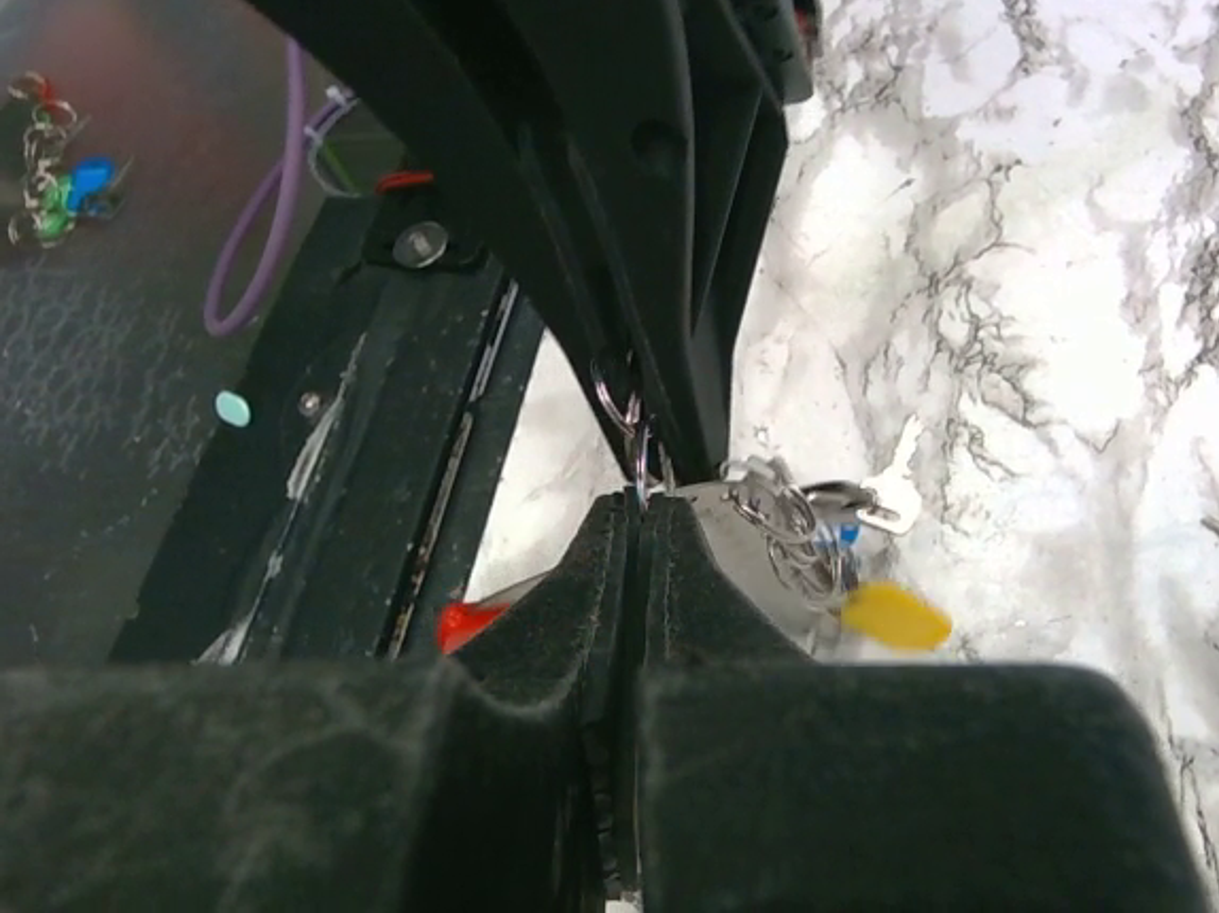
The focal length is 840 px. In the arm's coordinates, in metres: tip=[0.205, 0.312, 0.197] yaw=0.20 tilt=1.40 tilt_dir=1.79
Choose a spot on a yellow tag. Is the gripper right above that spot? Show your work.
Yellow tag: at (893, 618)
Spot straight below the gripper: (742, 711)
Offset right in the picture ≈ 0.058 m
Offset up in the picture ≈ 0.031 m
Picture right, in the arm's axes = (cos(yaw), sin(yaw)) = (cos(0.20), sin(0.20)) = (0.980, 0.199)
Picture up, in the arm's axes = (-sin(yaw), cos(yaw)) = (-0.199, 0.980)
Move = offset right × picture right + offset up × picture up = 0.058 × (0.980, 0.199) + 0.031 × (-0.199, 0.980) = (0.051, 0.042) m
Target = tip + move = (0.205, 0.312) + (0.051, 0.042) = (0.256, 0.354) m
Distance to move = √(0.051² + 0.042²) = 0.066 m
Lined up (within 0.02 m)? 0.066 ≥ 0.02, so no
